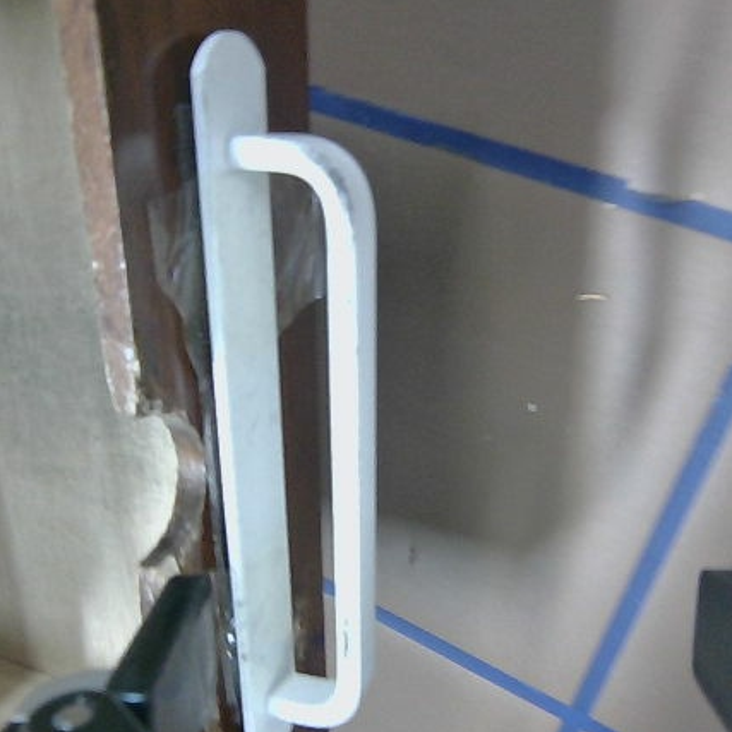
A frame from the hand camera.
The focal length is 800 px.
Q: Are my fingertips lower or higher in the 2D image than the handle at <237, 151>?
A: Lower.
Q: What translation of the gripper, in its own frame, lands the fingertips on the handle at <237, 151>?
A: Left 4.5 cm; up 8.6 cm; forward 2.7 cm.
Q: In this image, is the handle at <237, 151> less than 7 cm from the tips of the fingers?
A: No.
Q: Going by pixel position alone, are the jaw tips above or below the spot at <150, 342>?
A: Below.
